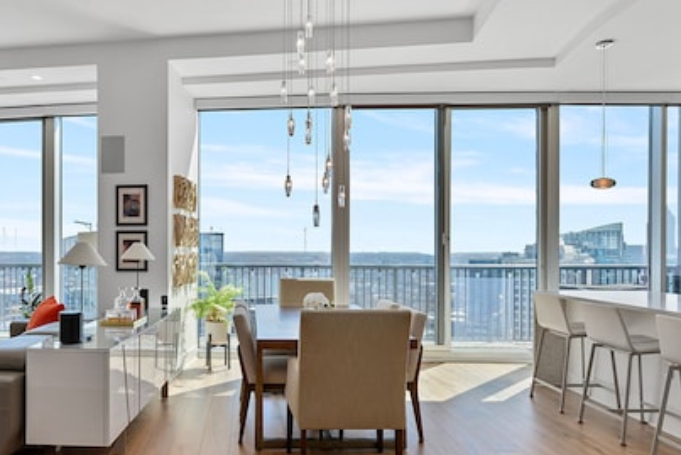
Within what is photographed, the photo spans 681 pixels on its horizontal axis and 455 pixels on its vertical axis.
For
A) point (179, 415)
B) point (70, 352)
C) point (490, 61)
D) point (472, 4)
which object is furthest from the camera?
point (490, 61)

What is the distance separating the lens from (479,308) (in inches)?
242

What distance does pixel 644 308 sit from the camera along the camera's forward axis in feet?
11.9

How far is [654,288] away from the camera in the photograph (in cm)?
619

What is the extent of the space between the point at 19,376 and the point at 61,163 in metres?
4.09

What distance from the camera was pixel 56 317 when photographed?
155 inches

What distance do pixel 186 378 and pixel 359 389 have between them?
2617 mm

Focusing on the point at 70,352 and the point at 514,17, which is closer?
the point at 70,352

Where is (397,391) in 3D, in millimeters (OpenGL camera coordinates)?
(282, -837, -2683)

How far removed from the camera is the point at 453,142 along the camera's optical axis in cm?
602

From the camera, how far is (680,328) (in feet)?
10.0

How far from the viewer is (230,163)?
19.2 feet

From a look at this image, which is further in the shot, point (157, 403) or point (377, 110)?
point (377, 110)

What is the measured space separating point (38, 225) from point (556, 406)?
574cm

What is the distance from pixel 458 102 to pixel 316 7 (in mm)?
2227

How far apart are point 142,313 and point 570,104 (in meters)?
4.92

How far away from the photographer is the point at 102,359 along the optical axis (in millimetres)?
2648

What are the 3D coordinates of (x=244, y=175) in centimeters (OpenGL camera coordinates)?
(-111, 59, -587)

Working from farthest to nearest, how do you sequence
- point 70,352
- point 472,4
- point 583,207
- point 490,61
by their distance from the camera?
point 583,207 > point 490,61 > point 472,4 > point 70,352

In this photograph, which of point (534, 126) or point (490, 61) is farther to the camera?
point (534, 126)

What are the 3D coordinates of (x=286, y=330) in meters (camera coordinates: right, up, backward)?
(-0.34, -0.63, -3.13)

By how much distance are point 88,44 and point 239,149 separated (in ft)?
6.19

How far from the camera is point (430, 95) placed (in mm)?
5890
